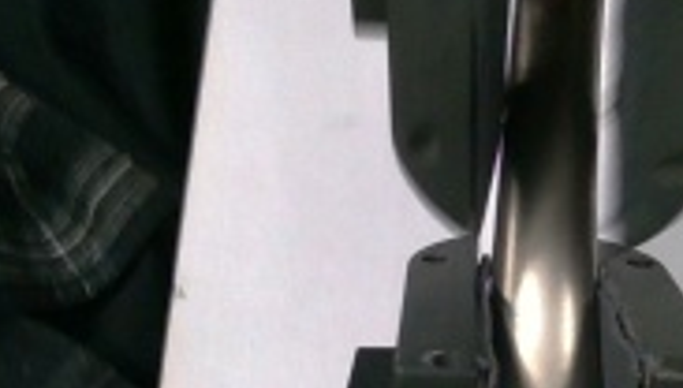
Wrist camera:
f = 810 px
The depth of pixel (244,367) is 15.4 cm.
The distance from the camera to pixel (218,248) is 16.3 cm.
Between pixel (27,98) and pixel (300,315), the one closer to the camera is pixel (300,315).
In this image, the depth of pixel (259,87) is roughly 17.3 cm.
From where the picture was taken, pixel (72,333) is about 26.0 cm away.
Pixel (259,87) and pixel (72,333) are 12.7 cm apart.
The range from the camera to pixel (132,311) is 26.3 cm.
